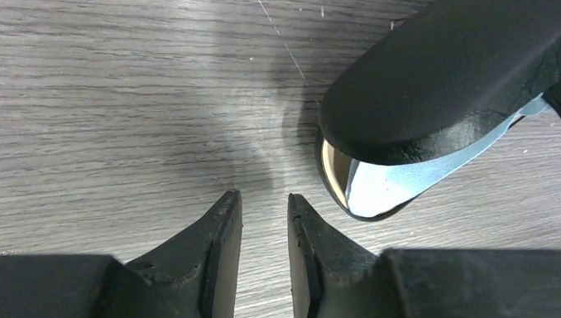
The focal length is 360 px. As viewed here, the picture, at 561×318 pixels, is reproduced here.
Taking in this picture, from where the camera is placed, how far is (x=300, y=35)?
137 millimetres

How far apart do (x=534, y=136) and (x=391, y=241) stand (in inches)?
4.50

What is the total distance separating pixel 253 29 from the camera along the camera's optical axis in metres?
0.129

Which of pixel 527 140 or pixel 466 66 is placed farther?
pixel 527 140

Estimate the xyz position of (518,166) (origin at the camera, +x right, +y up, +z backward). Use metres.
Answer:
(0.154, -0.005, -0.234)

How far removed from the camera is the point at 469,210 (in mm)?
232

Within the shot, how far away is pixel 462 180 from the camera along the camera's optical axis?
0.216m

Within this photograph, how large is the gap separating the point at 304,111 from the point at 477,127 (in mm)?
76

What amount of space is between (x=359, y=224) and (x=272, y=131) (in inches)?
3.13

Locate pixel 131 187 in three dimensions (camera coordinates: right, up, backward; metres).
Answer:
(-0.057, -0.011, -0.134)

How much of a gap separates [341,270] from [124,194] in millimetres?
96

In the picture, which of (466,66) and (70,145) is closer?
(466,66)

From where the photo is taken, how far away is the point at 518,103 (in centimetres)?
8.6

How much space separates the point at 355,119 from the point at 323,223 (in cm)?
3.3

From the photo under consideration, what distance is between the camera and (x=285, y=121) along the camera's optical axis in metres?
0.150

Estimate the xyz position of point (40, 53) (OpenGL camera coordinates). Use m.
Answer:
(-0.073, 0.032, -0.105)

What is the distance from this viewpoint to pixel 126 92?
4.71 inches

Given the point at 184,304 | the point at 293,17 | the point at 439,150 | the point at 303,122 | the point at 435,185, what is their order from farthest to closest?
1. the point at 435,185
2. the point at 303,122
3. the point at 293,17
4. the point at 439,150
5. the point at 184,304

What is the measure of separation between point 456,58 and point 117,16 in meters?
0.100

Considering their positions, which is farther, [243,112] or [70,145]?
[243,112]

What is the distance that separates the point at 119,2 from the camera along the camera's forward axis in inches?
4.27

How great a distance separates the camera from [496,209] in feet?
0.804

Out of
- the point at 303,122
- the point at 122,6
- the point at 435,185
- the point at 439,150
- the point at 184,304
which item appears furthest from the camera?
the point at 435,185
